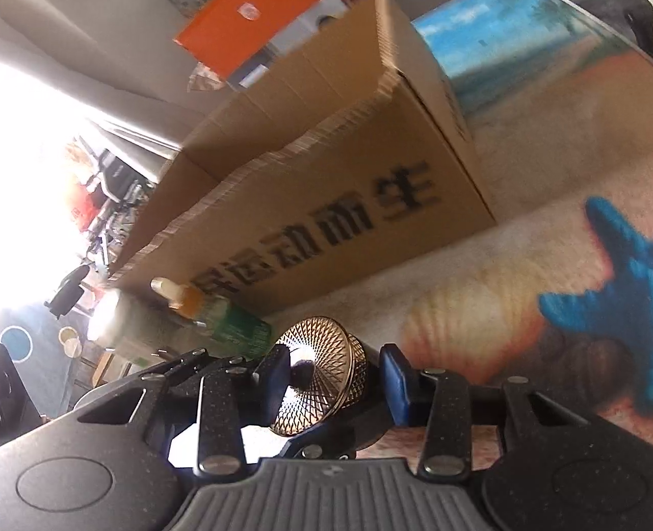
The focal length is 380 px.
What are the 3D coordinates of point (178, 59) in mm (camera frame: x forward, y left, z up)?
(1426, 657, 907)

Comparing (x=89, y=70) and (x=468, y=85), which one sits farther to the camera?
(x=89, y=70)

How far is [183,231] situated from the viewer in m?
0.230

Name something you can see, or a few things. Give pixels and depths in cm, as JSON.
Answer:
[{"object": "white bottle", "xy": [124, 325], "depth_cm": 29.0}]

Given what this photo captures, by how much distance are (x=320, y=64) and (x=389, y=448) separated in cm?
34.8

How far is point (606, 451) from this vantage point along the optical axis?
50mm

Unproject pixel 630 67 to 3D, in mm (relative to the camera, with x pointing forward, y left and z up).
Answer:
(196, -236, 155)

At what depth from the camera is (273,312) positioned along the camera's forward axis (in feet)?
0.999

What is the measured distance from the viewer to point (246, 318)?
28.8 centimetres

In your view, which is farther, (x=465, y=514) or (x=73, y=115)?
(x=73, y=115)

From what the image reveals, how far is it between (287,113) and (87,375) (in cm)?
235.8

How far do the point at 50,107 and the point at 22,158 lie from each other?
1.122m

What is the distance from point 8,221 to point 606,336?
274.7cm

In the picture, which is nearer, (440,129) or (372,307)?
(440,129)

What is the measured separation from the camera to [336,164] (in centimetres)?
17.8

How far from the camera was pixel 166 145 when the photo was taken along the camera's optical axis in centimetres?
136.8

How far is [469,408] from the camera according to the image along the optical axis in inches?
3.00

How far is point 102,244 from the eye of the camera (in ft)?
5.902
